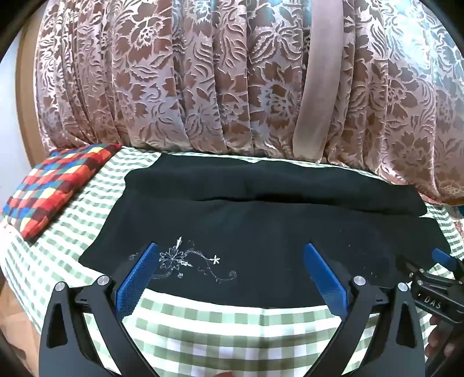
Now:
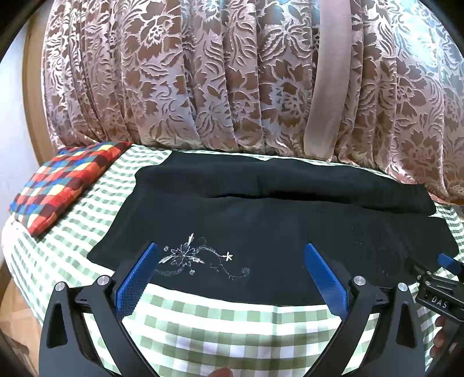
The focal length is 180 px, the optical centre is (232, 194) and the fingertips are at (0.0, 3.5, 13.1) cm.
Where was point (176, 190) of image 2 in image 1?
[165, 193]
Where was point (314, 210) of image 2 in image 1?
[302, 213]
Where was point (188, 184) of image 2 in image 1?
[177, 187]
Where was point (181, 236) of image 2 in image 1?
[171, 239]
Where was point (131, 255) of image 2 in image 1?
[121, 259]
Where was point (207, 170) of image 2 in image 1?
[196, 173]
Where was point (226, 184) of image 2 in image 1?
[214, 187]
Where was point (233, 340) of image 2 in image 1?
[221, 342]
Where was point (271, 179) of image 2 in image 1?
[259, 182]
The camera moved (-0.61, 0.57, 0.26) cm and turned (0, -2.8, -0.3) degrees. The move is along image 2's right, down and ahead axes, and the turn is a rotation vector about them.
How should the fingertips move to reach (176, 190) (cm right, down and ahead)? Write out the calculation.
In image 1: (165, 193)
Lens distortion: small
With the camera's turn undone = (165, 193) rotated by (0, 2.8, 0.3) degrees = (175, 193)
Shift in y = 193 - 190 = 3 px, too small to triangulate
Estimated depth ≈ 33.5 cm
Right of the camera ≈ -10.7 cm
Down from the camera ≈ -0.8 cm
Offset = (right, down, depth) - fingertips = (-10.7, -0.8, 33.5) - (0.0, 3.5, 13.1) = (-10.7, -4.3, 20.4) cm
Between the fingers? no
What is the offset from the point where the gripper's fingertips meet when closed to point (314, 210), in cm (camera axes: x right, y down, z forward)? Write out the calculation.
In image 1: (302, 213)
Lens distortion: small
With the camera's turn undone = (302, 213) rotated by (0, 2.8, 0.3) degrees = (312, 214)
Shift in y = 214 - 210 = 4 px, too small to triangulate
Estimated depth ≈ 29.3 cm
Right of the camera ≈ 14.6 cm
Down from the camera ≈ 2.9 cm
Offset = (right, down, depth) - fingertips = (14.6, 2.9, 29.3) - (0.0, 3.5, 13.1) = (14.6, -0.6, 16.2) cm
Between the fingers? no
